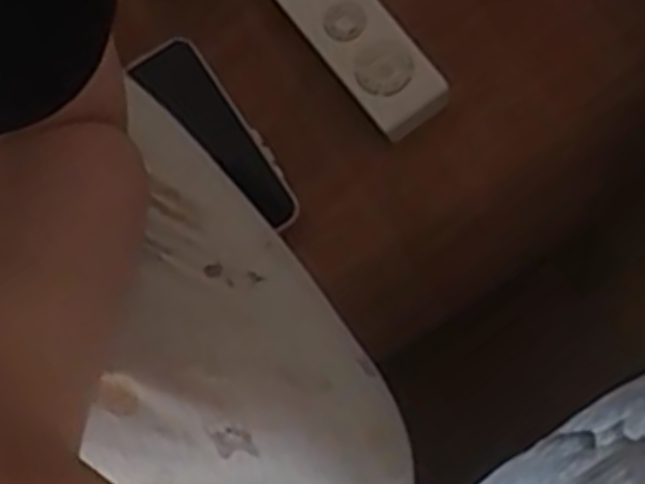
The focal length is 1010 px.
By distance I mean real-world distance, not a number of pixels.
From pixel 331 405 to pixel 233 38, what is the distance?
0.989ft

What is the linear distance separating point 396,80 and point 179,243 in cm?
23.0

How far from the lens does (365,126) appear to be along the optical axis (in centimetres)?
62.3

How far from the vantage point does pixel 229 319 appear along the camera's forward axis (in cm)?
43.1

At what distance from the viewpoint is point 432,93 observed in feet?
2.028

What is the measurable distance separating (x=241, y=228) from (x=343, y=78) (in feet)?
0.631

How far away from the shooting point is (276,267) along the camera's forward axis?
462mm

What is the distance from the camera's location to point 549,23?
639 mm

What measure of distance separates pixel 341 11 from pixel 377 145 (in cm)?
8.7

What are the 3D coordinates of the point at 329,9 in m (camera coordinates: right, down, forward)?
(0.004, -0.145, 0.634)

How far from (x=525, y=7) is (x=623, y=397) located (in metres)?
0.329

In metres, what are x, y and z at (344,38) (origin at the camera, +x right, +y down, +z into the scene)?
(0.013, -0.126, 0.630)

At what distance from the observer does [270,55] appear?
2.097 feet

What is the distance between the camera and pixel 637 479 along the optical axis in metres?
0.311

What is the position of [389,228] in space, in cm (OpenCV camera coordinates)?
(4.1, -0.8, 62.9)

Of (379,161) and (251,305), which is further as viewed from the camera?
(379,161)

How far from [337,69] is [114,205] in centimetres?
30.2

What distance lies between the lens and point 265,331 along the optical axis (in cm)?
43.2

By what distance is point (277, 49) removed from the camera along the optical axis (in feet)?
2.099
